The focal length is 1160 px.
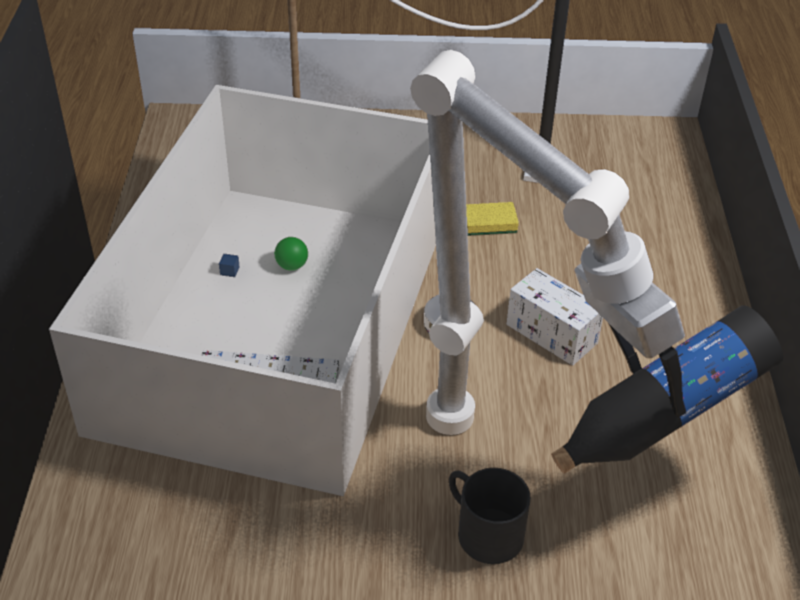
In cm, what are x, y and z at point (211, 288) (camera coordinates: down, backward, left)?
(-1.9, -189.7, 30.9)

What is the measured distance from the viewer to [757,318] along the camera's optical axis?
1446 mm

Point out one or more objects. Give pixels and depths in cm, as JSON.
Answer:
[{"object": "ball", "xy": [291, 253], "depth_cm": 189.2}, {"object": "mug", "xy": [491, 504], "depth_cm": 158.1}]

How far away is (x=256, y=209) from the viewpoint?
2.046m

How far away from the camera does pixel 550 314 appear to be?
1.762 metres

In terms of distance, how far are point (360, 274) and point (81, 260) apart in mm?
844

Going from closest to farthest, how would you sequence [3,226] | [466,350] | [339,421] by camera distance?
1. [339,421]
2. [466,350]
3. [3,226]

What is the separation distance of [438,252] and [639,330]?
30.5cm

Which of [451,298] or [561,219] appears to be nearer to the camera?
[451,298]

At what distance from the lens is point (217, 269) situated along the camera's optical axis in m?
1.931

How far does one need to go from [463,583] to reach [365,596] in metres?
0.129

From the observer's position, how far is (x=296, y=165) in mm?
2003

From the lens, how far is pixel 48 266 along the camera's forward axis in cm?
226.7

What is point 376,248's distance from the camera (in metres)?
1.976

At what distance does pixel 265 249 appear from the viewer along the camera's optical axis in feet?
6.461

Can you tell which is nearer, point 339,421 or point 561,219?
point 339,421

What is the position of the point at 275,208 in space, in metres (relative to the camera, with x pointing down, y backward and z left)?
(-0.162, -2.049, 0.221)

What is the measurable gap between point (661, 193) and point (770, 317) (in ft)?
1.295
